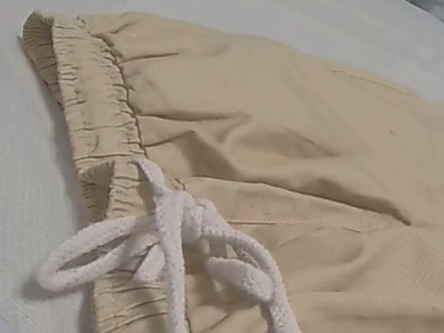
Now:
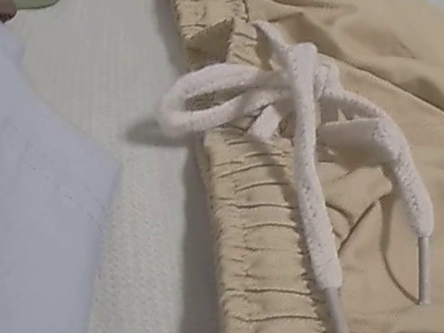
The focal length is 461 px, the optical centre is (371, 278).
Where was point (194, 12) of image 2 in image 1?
[87, 143]
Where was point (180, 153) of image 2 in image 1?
[75, 299]
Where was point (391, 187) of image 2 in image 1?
[267, 328]
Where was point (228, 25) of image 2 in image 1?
[111, 165]
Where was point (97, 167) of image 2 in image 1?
out of view
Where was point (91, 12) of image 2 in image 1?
out of view
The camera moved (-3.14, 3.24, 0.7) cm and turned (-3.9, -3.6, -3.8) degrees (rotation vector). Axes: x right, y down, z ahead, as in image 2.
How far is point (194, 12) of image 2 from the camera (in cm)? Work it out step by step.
Same point in image 1: (87, 143)
Lens distortion: too large to triangulate
Estimated depth ~ 16.2 cm
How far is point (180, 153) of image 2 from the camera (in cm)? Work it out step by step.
Same point in image 1: (75, 299)
Lens distortion: too large to triangulate
Estimated depth ~ 13.9 cm
